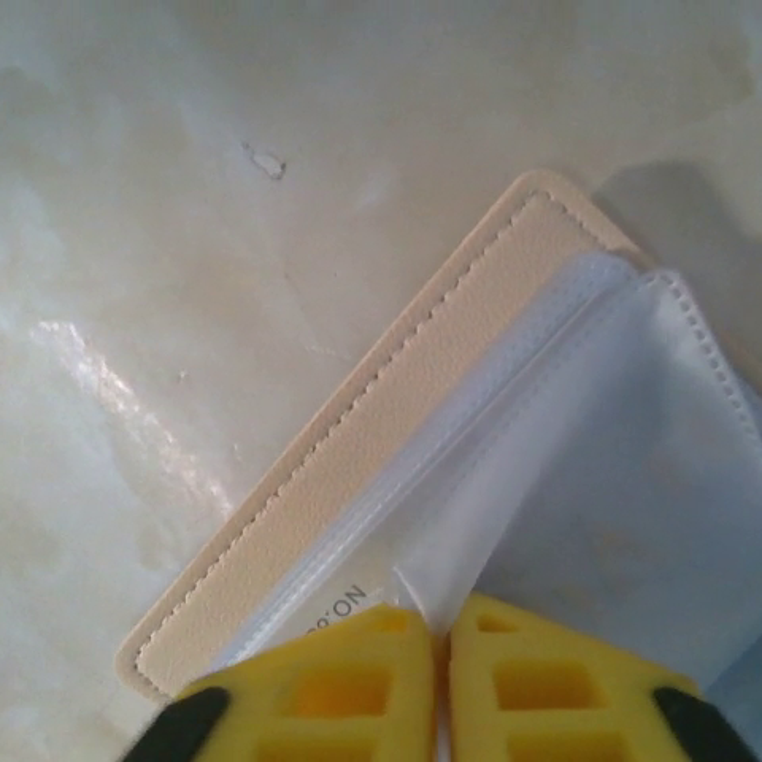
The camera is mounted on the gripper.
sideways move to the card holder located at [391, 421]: Left 8 millimetres
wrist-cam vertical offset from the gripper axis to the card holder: Up 24 millimetres
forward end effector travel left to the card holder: 20 millimetres
